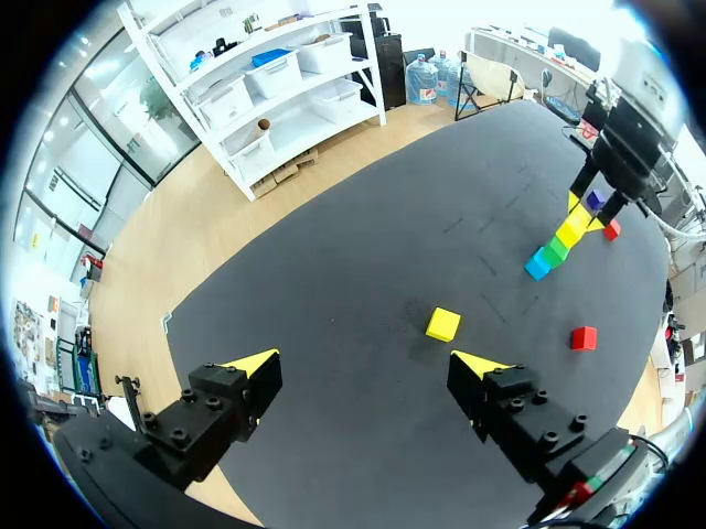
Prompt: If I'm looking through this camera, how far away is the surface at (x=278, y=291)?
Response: 32.2 cm

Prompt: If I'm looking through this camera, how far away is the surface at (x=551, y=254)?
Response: 22.9 cm

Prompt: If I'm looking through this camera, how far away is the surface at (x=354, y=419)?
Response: 24.2 cm

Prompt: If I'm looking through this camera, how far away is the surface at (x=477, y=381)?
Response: 7.3 cm

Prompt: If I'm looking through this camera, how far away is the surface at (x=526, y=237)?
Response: 29.5 cm

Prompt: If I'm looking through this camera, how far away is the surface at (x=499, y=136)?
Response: 38.8 cm

